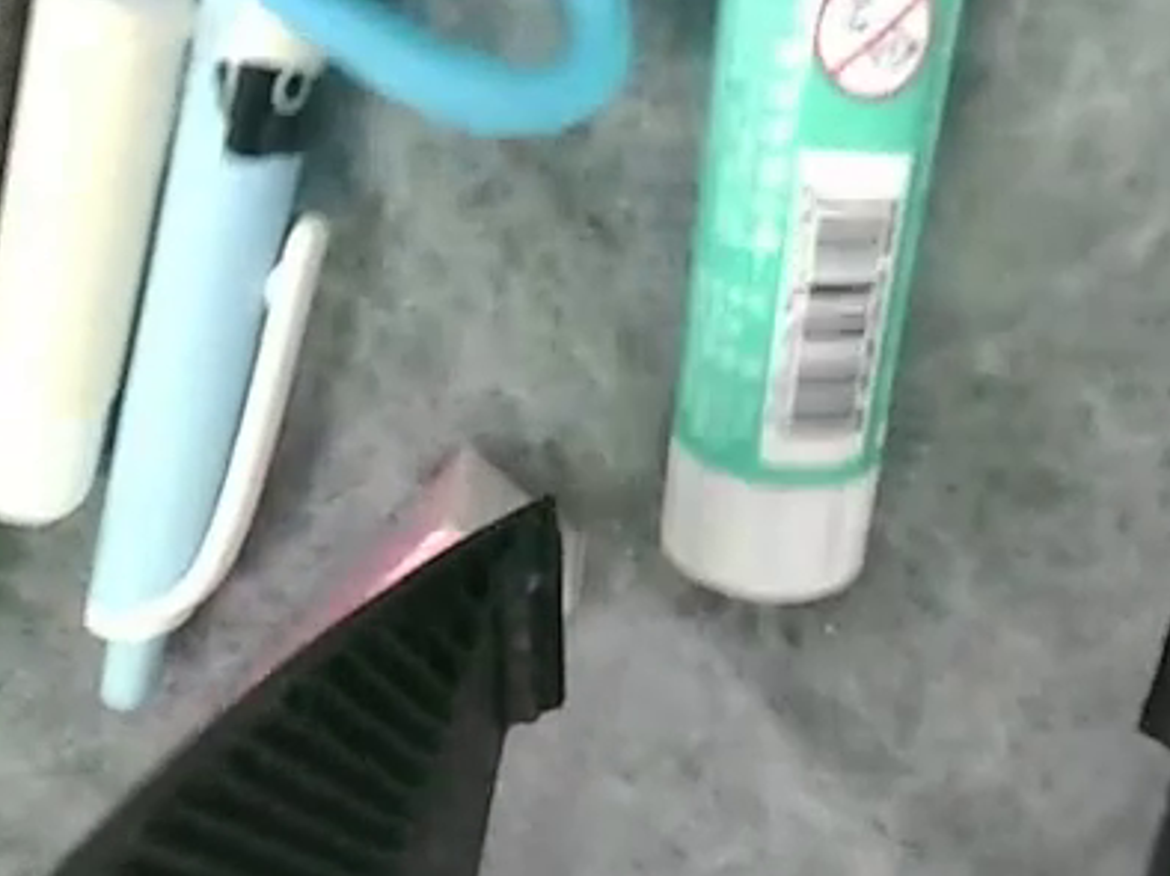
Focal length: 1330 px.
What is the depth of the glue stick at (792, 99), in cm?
12.0
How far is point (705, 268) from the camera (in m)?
0.124
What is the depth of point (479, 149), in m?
0.132
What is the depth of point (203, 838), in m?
0.087
